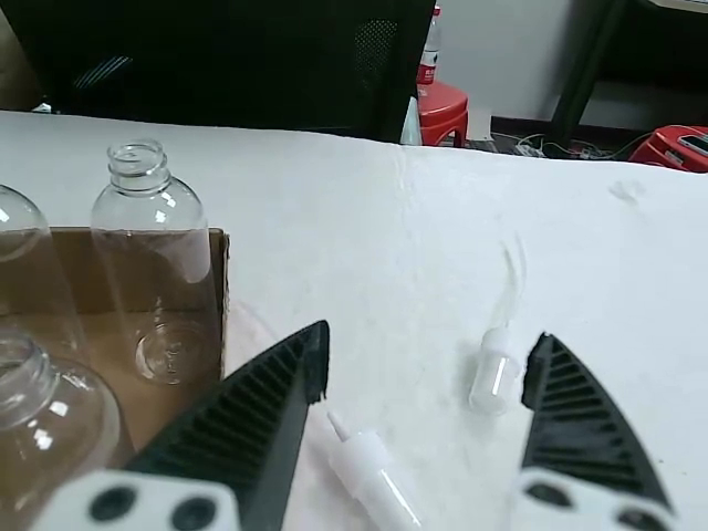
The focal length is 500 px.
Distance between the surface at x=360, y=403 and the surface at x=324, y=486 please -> ~4.2 centimetres.
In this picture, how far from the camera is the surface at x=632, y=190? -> ~42.7 centimetres.
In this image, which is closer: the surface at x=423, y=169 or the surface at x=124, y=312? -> The surface at x=124, y=312.
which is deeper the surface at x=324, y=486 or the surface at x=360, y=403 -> The surface at x=360, y=403.
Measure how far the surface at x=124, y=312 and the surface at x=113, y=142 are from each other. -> ~22.9 centimetres.
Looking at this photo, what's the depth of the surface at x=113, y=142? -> ~38.1 centimetres.
